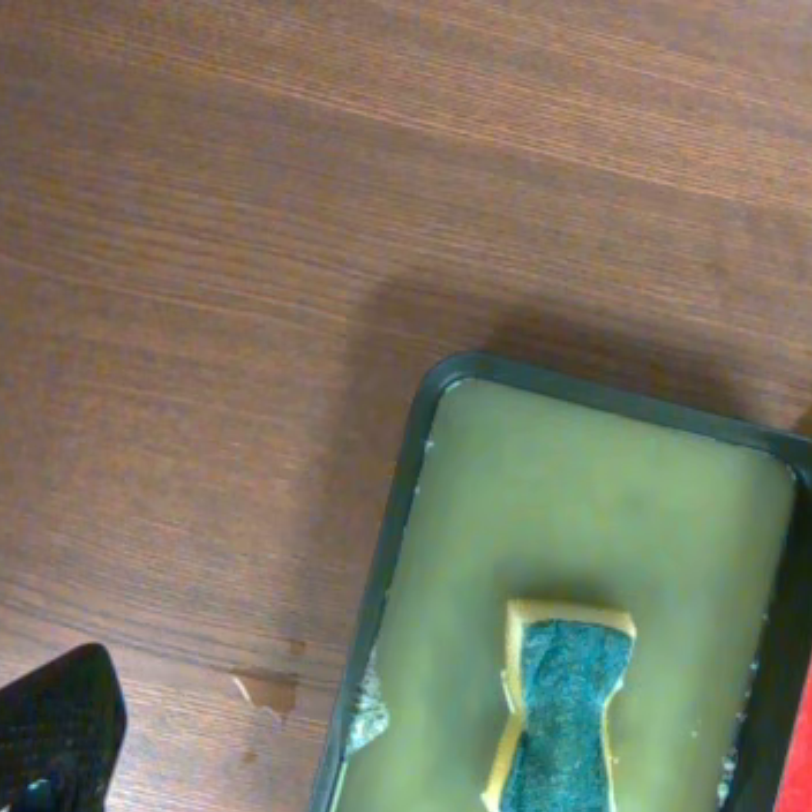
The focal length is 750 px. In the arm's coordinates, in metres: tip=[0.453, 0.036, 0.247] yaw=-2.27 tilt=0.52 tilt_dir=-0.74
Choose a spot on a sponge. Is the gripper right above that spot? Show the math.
Sponge: pixel (568, 642)
Going straight down, the gripper lands at: (480, 526)
Error right in the image ≈ 0.038 m
Error up in the image ≈ -0.047 m
Image right, in the arm's axes = (cos(yaw), sin(yaw)) = (cos(-2.27), sin(-2.27)) = (-0.644, -0.765)
Image up, in the arm's axes = (-sin(yaw), cos(yaw)) = (0.765, -0.644)
Move = error right * image right + error up * image up = 0.038 * (-0.644, -0.765) + (-0.047) * (0.765, -0.644) = (-0.060, 0.001) m
New position = tip + move = (0.453, 0.036) + (-0.060, 0.001) = (0.393, 0.037) m
Distance to move = sqrt((-0.060)^2 + 0.001^2) = 0.060 m
Lined up (within 0.02 m)? 0.060 >= 0.02, so no
